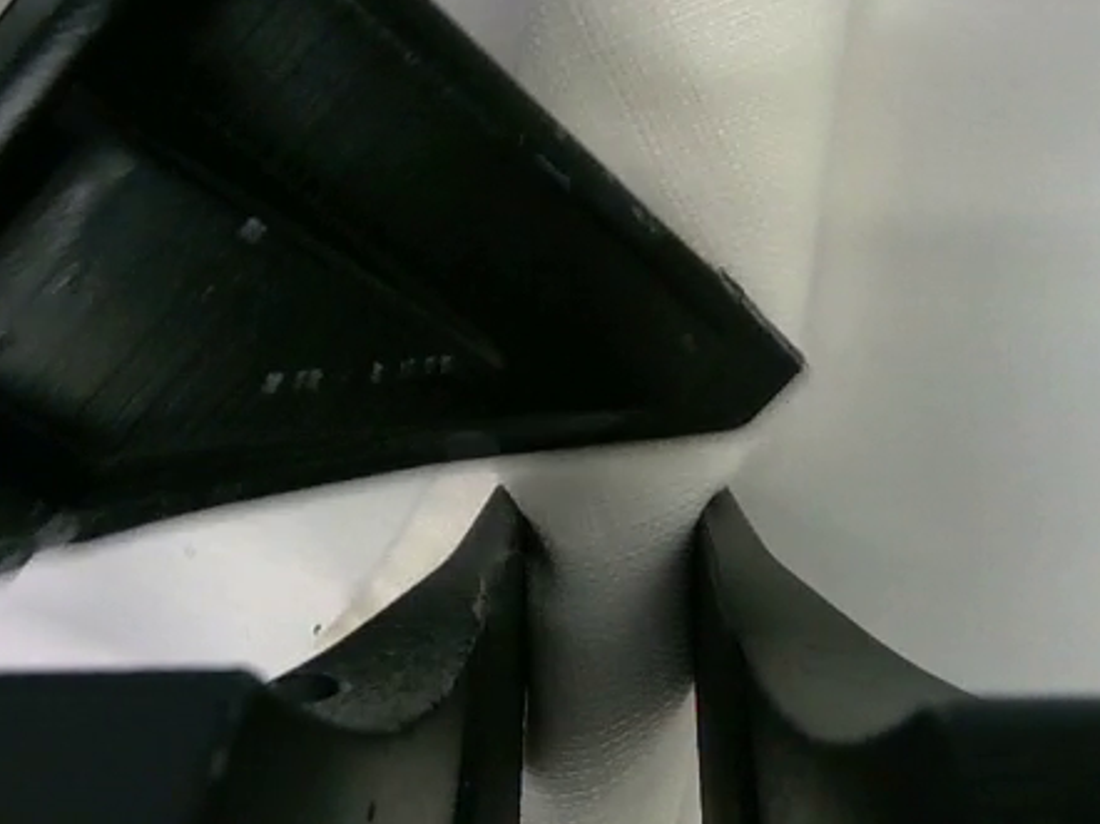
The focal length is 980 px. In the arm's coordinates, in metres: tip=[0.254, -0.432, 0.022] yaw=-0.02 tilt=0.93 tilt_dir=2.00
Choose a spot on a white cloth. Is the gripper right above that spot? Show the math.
White cloth: pixel (685, 51)
Where the gripper would land: (643, 489)
Offset right in the picture: about 0.019 m
Offset up in the picture: about 0.062 m
Picture right, in the arm's axes = (cos(yaw), sin(yaw)) = (cos(-0.02), sin(-0.02)) = (1.000, -0.020)
Picture up, in the arm's axes = (-sin(yaw), cos(yaw)) = (0.020, 1.000)
Move = offset right * picture right + offset up * picture up = 0.019 * (1.000, -0.020) + 0.062 * (0.020, 1.000) = (0.020, 0.062) m
New position = tip + move = (0.254, -0.432) + (0.020, 0.062) = (0.274, -0.370) m
Length of the move = sqrt(0.020^2 + 0.062^2) = 0.065 m
Lined up (within 0.02 m)? 0.065 >= 0.02, so no
